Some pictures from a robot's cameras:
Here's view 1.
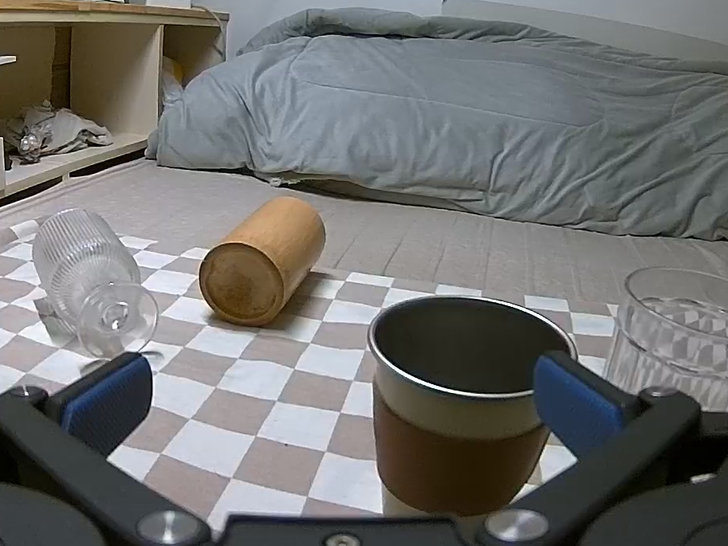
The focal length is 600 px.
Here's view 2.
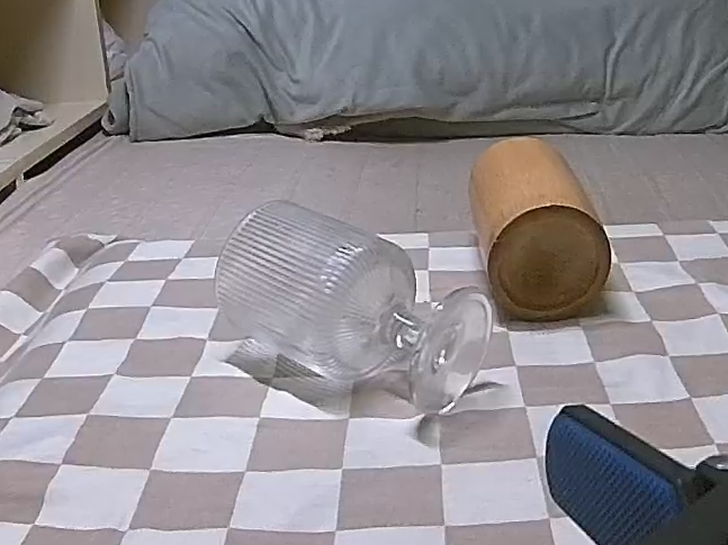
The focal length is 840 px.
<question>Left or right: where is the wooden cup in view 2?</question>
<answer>Right.</answer>
